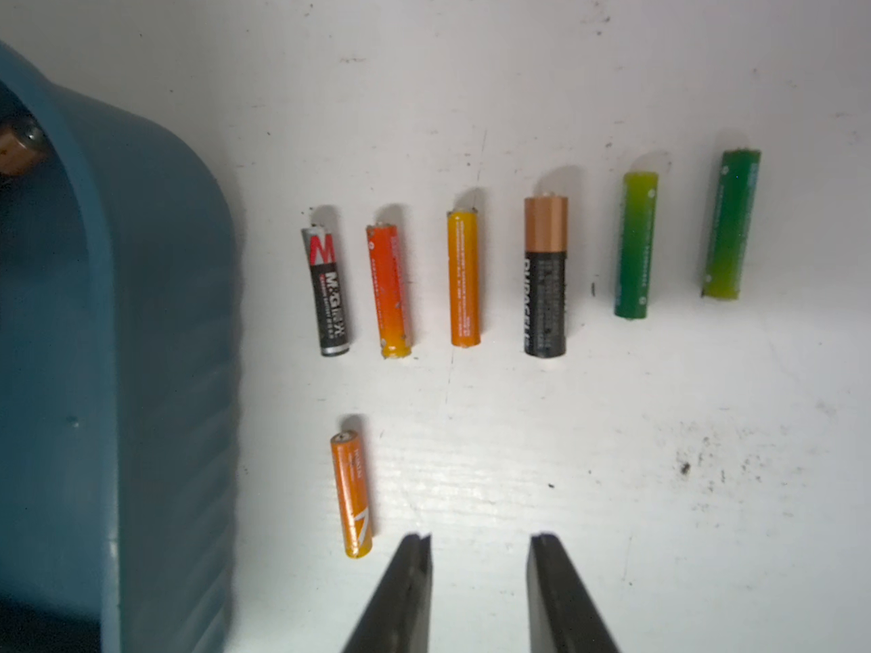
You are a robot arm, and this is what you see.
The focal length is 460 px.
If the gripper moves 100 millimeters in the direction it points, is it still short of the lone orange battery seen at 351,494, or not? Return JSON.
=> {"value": false}
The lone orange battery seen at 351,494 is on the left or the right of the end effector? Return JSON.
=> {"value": "left"}
